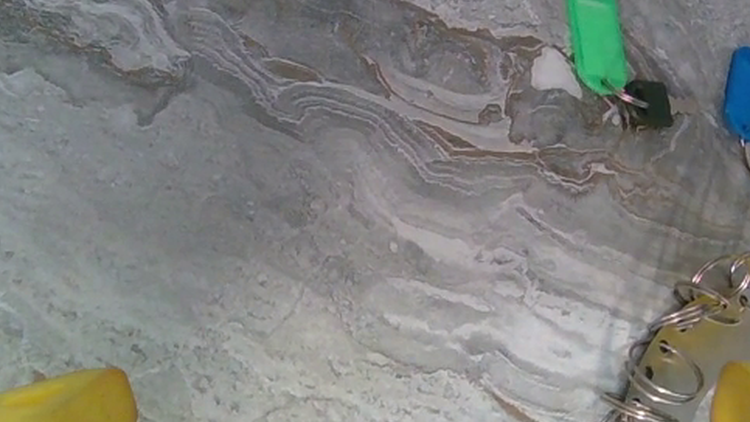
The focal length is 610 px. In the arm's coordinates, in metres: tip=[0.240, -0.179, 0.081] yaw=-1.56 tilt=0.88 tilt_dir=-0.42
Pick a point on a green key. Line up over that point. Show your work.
Green key: at (592, 8)
Going straight down, the gripper lands at: (298, 392)
Error right in the image ≈ 0.101 m
Error up in the image ≈ 0.134 m
Image right, in the arm's axes = (cos(yaw), sin(yaw)) = (cos(-1.56), sin(-1.56)) = (0.011, -1.000)
Image up, in the arm's axes = (-sin(yaw), cos(yaw)) = (1.000, 0.011)
Move = error right · image right + error up · image up = 0.101 · (0.011, -1.000) + 0.134 · (1.000, 0.011) = (0.135, -0.100) m
Goal = tip + move = (0.240, -0.179) + (0.135, -0.100) = (0.375, -0.279) m
Distance to move = √(0.135² + (-0.100)²) = 0.168 m
Already lined up (within 0.02 m)? 0.168 ≥ 0.02, so no
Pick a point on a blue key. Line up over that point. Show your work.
Blue key: at (747, 109)
Going straight down, the gripper lands at: (298, 392)
Error right in the image ≈ 0.178 m
Error up in the image ≈ 0.108 m
Image right, in the arm's axes = (cos(yaw), sin(yaw)) = (cos(-1.56), sin(-1.56)) = (0.011, -1.000)
Image up, in the arm's axes = (-sin(yaw), cos(yaw)) = (1.000, 0.011)
Move = error right · image right + error up · image up = 0.178 · (0.011, -1.000) + 0.108 · (1.000, 0.011) = (0.110, -0.177) m
Goal = tip + move = (0.240, -0.179) + (0.110, -0.177) = (0.350, -0.356) m
Distance to move = √(0.110² + (-0.177)²) = 0.208 m
Already lined up (within 0.02 m)? 0.208 ≥ 0.02, so no
